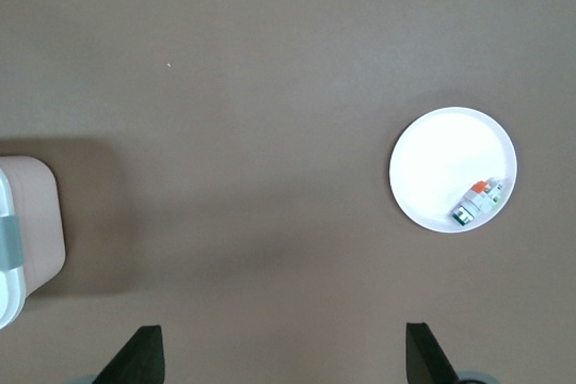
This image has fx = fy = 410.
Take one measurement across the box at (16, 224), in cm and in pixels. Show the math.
Actual span ~ 21.5 cm
Edges: (16, 157), (16, 316)
Apparent span = 316 - 157 = 159 px
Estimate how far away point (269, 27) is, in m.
0.596
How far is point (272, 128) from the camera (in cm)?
61.8
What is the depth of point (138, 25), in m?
0.601
